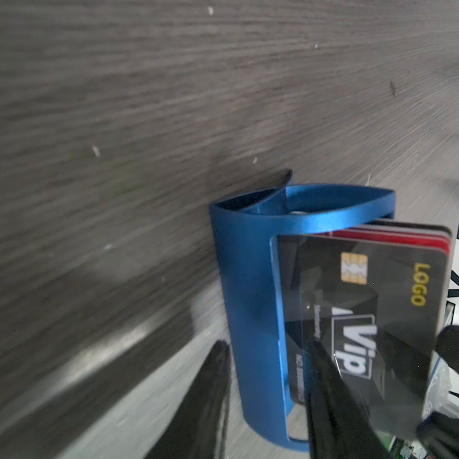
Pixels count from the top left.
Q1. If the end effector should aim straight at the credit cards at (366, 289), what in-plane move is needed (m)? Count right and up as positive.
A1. [0.034, 0.025]

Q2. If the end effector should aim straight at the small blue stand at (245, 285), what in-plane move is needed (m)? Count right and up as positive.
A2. [-0.004, 0.024]

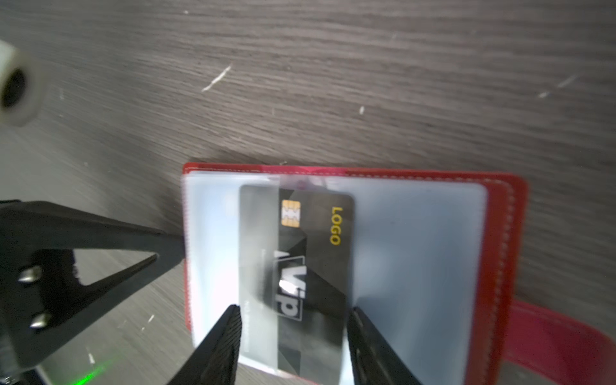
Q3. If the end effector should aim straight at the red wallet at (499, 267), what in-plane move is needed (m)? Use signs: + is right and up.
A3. [0.068, 0.034]

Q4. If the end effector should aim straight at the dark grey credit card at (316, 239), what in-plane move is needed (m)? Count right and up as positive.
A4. [0.007, 0.030]

